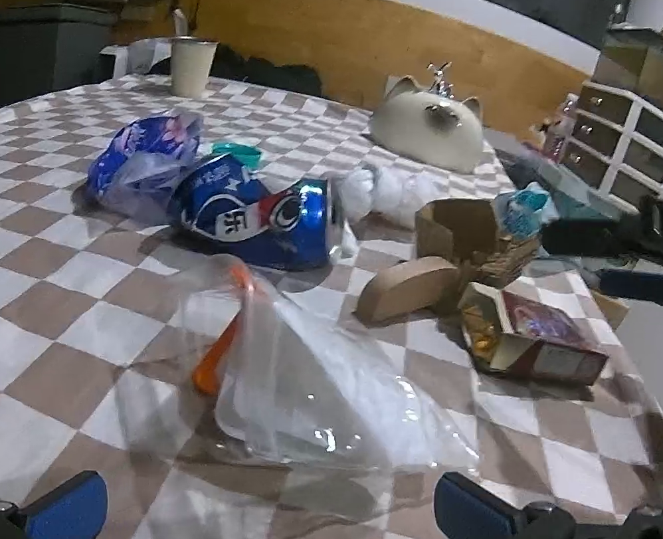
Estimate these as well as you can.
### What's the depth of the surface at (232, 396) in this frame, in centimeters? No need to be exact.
14

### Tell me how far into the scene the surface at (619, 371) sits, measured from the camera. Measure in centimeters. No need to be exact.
30

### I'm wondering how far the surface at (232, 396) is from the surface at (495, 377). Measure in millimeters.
167

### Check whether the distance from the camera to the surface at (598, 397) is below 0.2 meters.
no

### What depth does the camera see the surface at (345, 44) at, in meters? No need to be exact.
1.58

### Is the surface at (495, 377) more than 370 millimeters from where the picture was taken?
no

